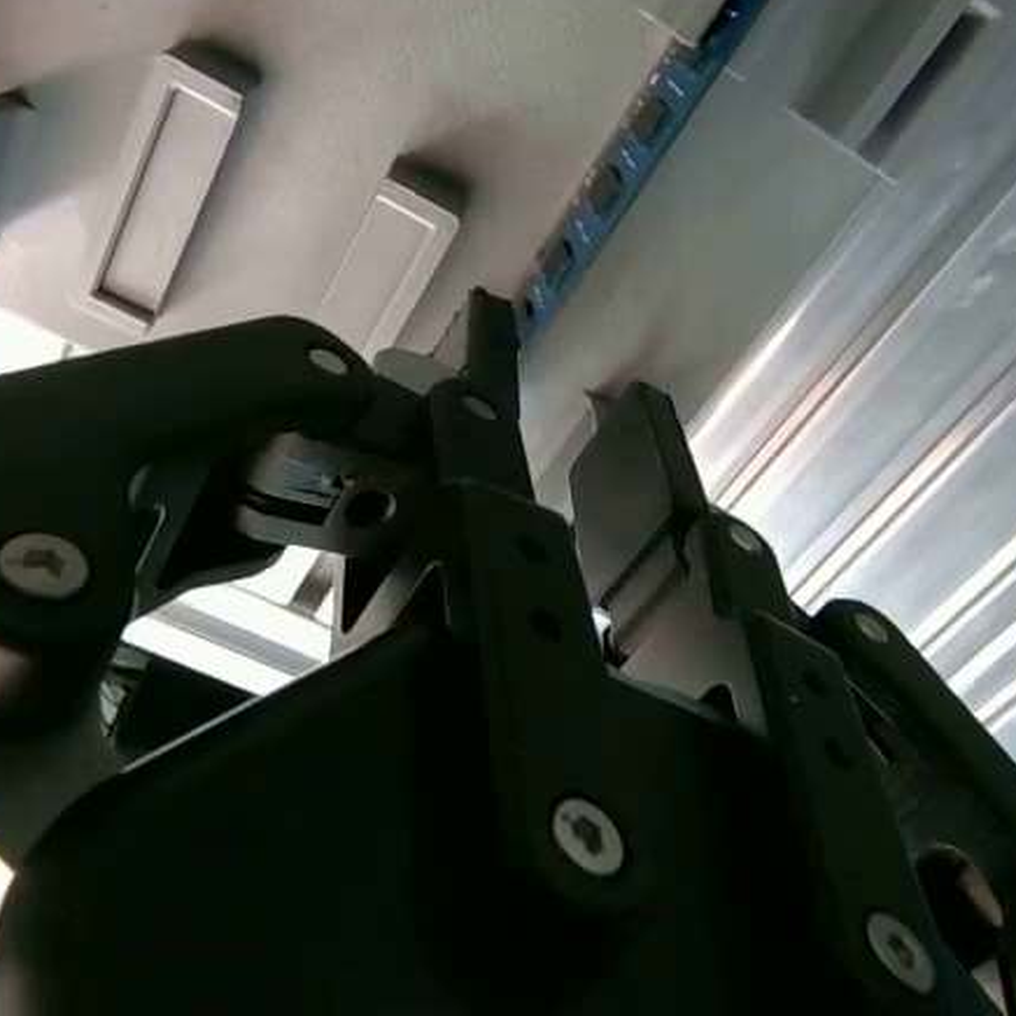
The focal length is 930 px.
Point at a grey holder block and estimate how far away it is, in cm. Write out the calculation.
Position in the image: (187, 113)
Opposite edges: (104, 317), (213, 49)
Size in the image = sqrt((213 - 104)^2 + (317 - 49)^2) = 289 px
True size: about 6.0 cm
Depth = focal length * true size / size in the image = 930 * 6.0 / 289 = 19.3 cm
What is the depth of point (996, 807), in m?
0.098
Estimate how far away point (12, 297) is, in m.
0.209
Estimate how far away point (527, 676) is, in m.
0.077
